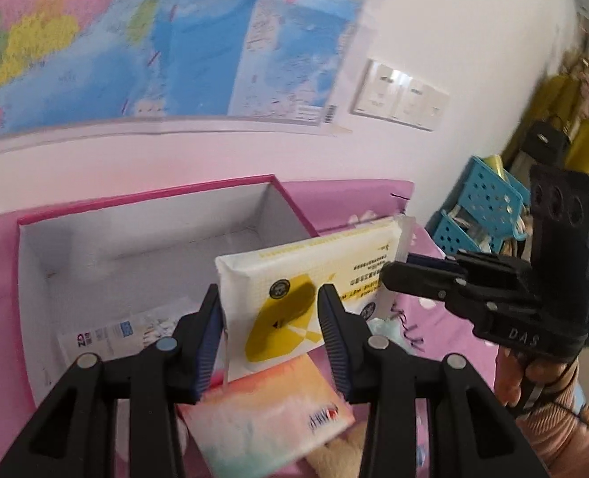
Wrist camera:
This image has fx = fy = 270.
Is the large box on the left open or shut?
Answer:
Open
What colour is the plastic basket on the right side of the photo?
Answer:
The basket is blue.
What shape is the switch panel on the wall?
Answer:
The switch panel is rectangular.
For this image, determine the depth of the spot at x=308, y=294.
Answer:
approximately 13.1 centimetres
